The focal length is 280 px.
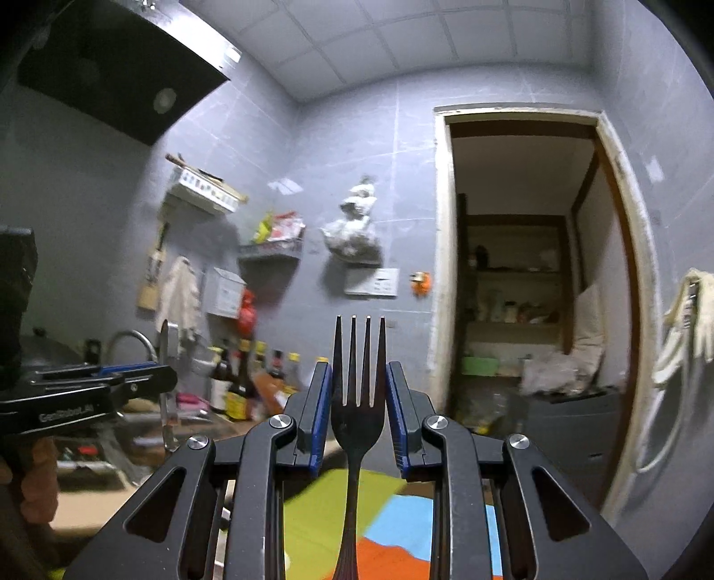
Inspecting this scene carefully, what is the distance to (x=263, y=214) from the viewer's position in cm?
113.4

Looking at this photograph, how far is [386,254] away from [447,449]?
2.685 feet

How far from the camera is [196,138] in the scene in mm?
774

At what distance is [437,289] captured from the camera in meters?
0.776

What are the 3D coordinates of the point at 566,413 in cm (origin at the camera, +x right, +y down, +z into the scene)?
(84.8, 46.2, 77.5)

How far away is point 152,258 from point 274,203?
2.034 ft

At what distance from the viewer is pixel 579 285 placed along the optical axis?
4.650ft

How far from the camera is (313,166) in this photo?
3.602 ft

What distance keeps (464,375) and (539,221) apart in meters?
1.307

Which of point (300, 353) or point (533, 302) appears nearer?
point (300, 353)

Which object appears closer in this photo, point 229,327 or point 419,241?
point 419,241

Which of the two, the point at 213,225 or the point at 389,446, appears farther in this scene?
the point at 213,225

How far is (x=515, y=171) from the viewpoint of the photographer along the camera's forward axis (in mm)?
1550

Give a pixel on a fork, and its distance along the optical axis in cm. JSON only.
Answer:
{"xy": [358, 428], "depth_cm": 10.8}

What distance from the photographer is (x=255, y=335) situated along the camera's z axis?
104.7 cm

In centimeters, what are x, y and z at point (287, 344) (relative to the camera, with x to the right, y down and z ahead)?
(-24.1, 16.7, 96.6)

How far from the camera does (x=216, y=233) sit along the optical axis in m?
0.926

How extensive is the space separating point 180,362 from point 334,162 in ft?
3.204
